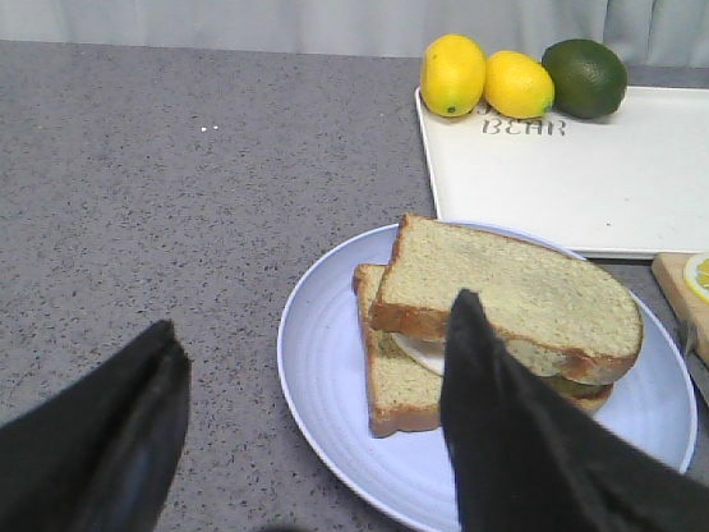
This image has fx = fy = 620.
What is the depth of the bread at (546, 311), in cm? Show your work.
Actual size ≈ 14.0 cm
Edge pixels: (387, 267), (642, 339)
Size in pixels = √((642 − 387)² + (339 − 267)²) = 265 px
Depth = focal length × actual size ÷ size in pixels = 620 × 14.0 ÷ 265 = 32.8 cm
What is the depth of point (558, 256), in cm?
39.0
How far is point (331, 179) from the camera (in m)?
0.529
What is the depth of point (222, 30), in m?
0.707
